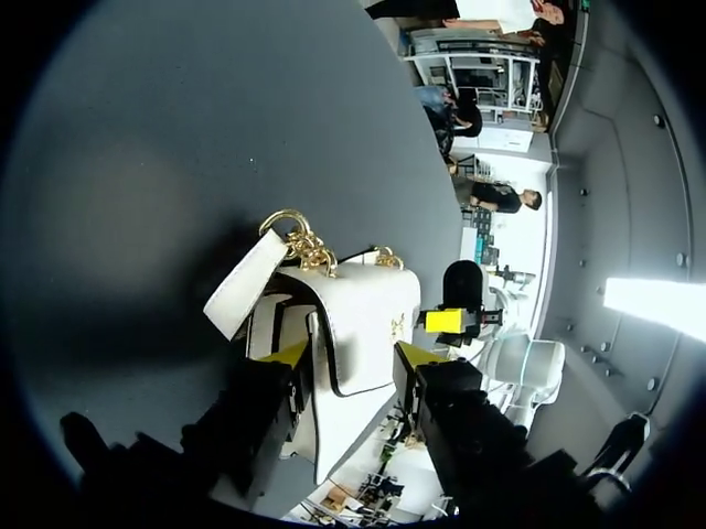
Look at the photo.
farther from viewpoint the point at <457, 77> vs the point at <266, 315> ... The point at <457, 77>.
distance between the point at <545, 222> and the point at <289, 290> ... 6.321 meters.
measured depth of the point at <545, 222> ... 4.195 meters.
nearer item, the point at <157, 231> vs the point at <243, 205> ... The point at <157, 231>.
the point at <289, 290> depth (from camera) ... 0.116 meters.
